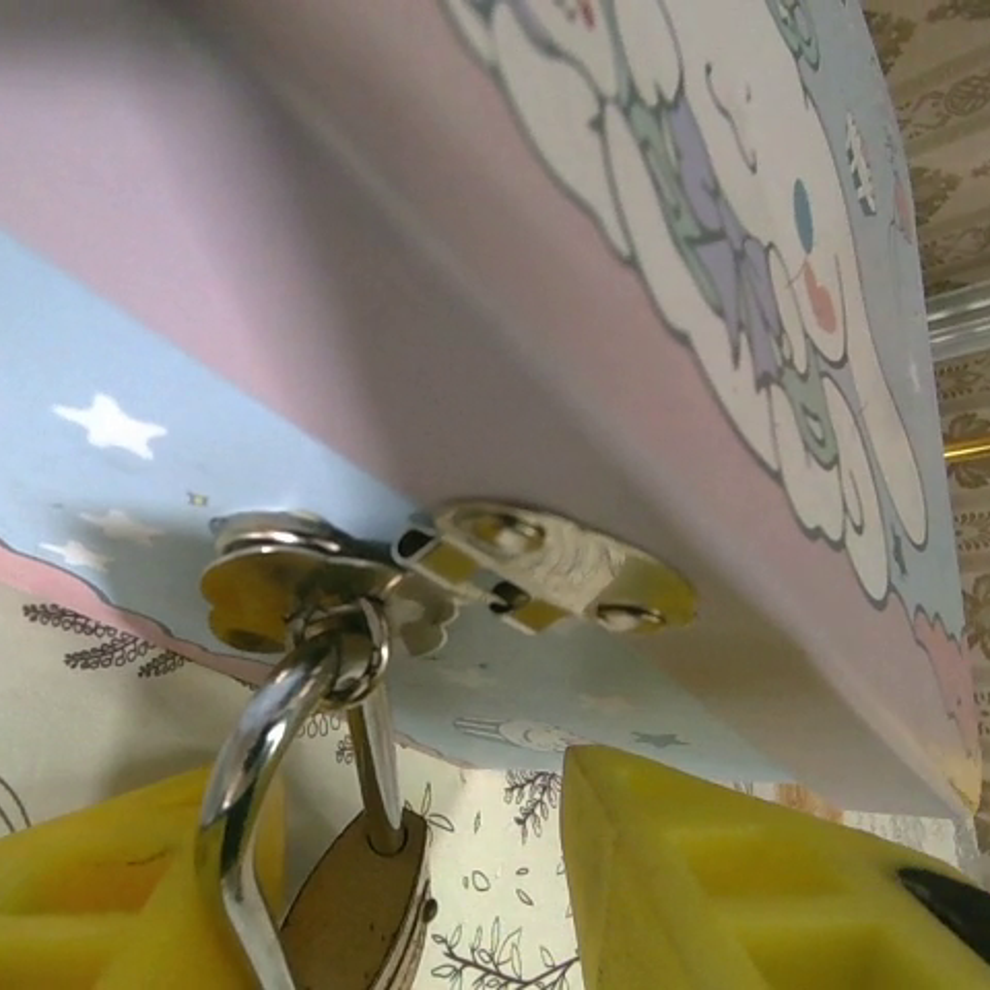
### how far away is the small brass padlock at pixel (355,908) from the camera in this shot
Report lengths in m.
0.095

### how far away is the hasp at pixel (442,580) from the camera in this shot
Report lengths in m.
0.068

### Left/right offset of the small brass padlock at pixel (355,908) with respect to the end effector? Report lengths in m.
0.008 to the left

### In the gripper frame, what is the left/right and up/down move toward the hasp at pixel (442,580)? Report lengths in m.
0.001 to the right, then 0.036 up

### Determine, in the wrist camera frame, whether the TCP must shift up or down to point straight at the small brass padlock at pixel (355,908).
down

